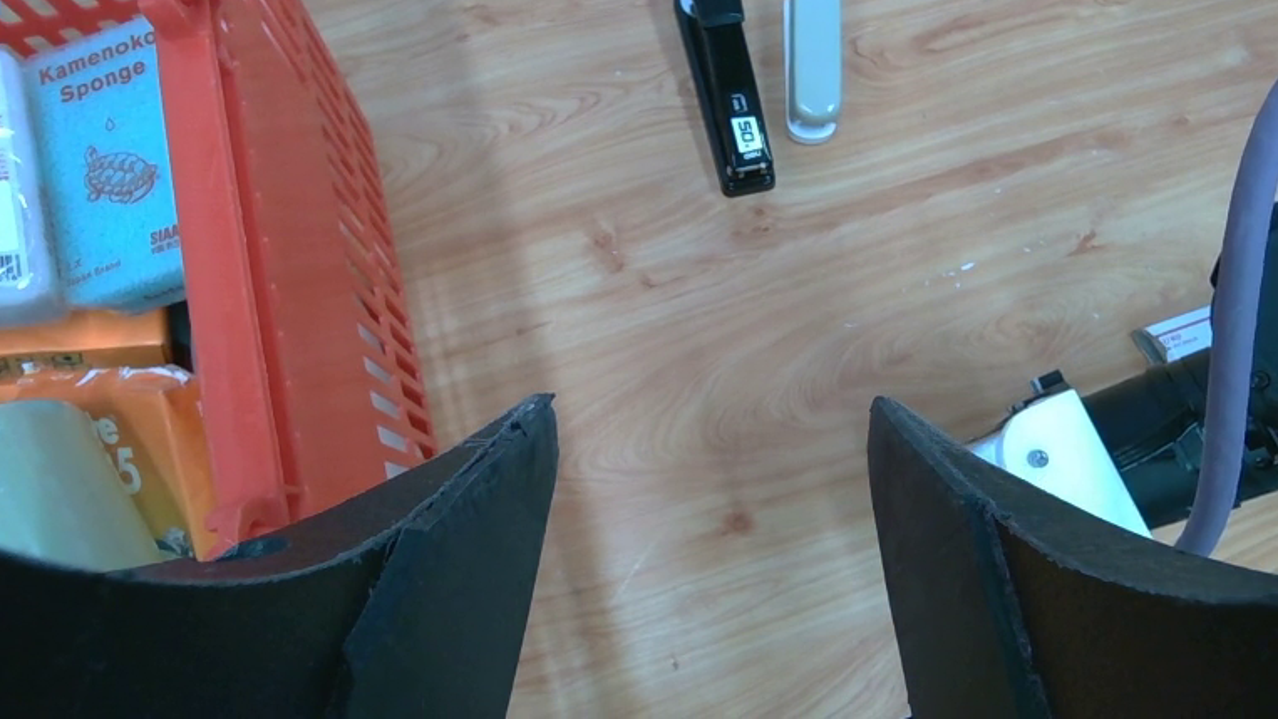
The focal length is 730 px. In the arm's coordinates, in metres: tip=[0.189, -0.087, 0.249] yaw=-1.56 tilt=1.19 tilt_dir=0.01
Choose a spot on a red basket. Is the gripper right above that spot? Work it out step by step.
Red basket: pixel (317, 300)
Where the gripper would land: (711, 492)
Gap right in the picture ≈ -0.136 m
Gap up in the picture ≈ 0.051 m
Picture right, in the arm's axes = (cos(yaw), sin(yaw)) = (cos(-1.56), sin(-1.56)) = (0.011, -1.000)
Picture up, in the arm's axes = (-sin(yaw), cos(yaw)) = (1.000, 0.011)
Move = gap right × picture right + gap up × picture up = -0.136 × (0.011, -1.000) + 0.051 × (1.000, 0.011) = (0.050, 0.137) m
Target = tip + move = (0.189, -0.087) + (0.050, 0.137) = (0.239, 0.050) m
Length of the move = √(0.050² + 0.137²) = 0.146 m
Lined up (within 0.02 m)? 0.146 ≥ 0.02, so no
